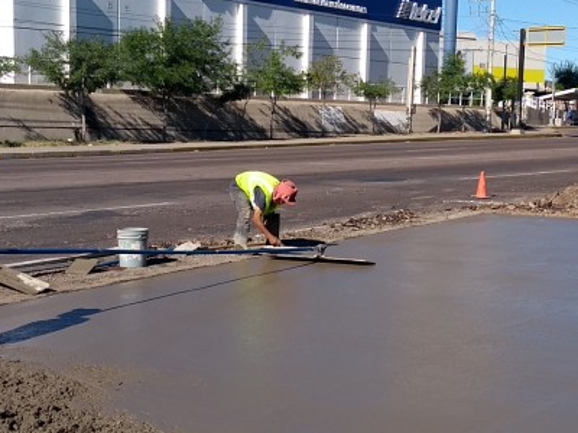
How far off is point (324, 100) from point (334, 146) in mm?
16704

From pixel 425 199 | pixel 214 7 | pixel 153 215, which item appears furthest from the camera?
pixel 214 7

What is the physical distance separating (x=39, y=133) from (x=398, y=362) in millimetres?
36437

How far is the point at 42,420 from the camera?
589 cm

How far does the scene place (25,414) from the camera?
5951 millimetres

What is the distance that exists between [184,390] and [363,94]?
184 ft

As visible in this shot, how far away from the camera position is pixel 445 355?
781 cm

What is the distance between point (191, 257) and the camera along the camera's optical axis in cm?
1202

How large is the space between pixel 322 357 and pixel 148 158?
91.5 feet

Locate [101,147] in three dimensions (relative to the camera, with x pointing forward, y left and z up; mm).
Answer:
(39297, 6675, 2435)

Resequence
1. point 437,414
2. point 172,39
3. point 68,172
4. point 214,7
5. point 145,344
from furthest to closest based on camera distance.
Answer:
point 214,7
point 172,39
point 68,172
point 145,344
point 437,414

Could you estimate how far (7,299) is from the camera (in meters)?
9.72

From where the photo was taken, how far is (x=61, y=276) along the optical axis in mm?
11003

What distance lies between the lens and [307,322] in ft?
29.1

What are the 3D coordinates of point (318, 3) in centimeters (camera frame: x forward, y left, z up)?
(6804, -184, 1310)

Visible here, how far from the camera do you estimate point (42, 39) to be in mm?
50968

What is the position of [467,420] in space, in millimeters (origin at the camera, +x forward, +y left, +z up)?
(6241, -1033, -1183)

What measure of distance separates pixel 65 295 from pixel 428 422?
471 cm

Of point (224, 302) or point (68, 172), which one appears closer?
point (224, 302)

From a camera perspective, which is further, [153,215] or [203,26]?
[203,26]

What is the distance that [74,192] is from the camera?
2078 cm

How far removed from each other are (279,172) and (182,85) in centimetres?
2028

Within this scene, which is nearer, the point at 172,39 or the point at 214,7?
the point at 172,39
